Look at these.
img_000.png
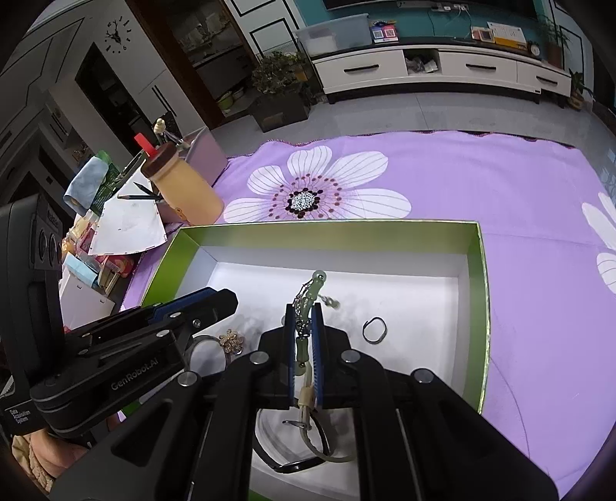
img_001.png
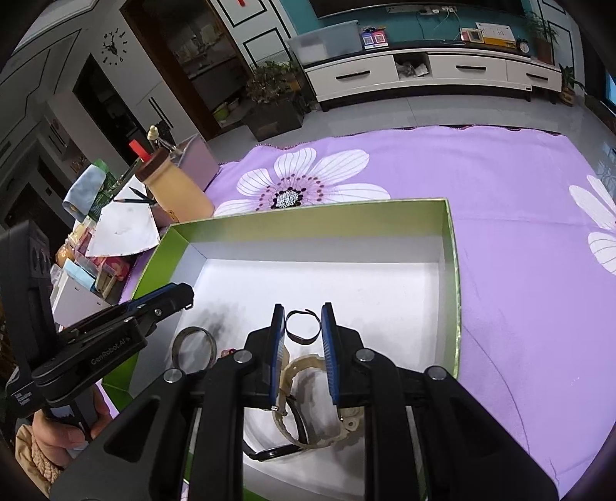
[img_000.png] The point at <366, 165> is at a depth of 295 mm.
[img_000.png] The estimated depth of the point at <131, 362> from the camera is 67 mm.
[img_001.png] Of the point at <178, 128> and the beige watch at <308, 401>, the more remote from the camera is the point at <178, 128>.
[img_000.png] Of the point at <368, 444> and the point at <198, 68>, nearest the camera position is the point at <368, 444>.
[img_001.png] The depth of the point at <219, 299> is 249 mm.
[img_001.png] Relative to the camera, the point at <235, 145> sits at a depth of 1832 mm.
